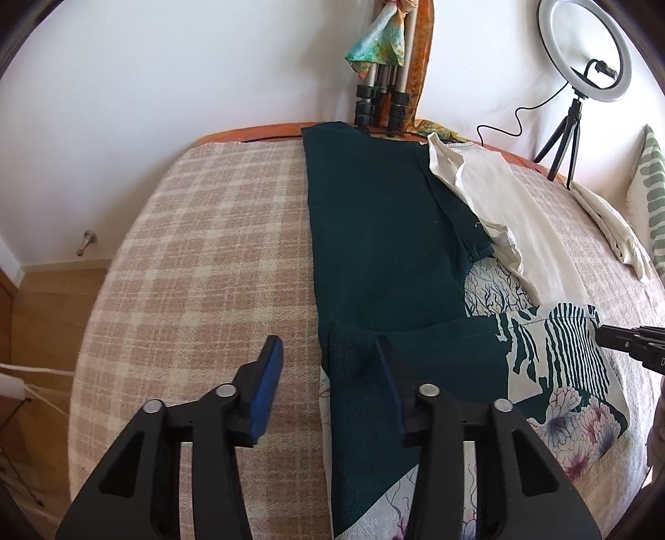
When the spot at (352,224) and the spot at (347,381) are compared by distance to the camera, the closer is the spot at (347,381).
When the spot at (492,149) and the spot at (470,285) are compared by distance to the camera, the closer is the spot at (470,285).
When the spot at (431,141) and the spot at (391,378) are compared by distance to the camera, the closer is the spot at (391,378).
From the lens, the spot at (458,386) is about 12 centimeters away.
In the real scene, the spot at (458,386) and the spot at (431,141) are separated by 26 centimeters, point to point.
The direct distance between the spot at (347,381) and the spot at (470,285) works out to 11 centimeters.
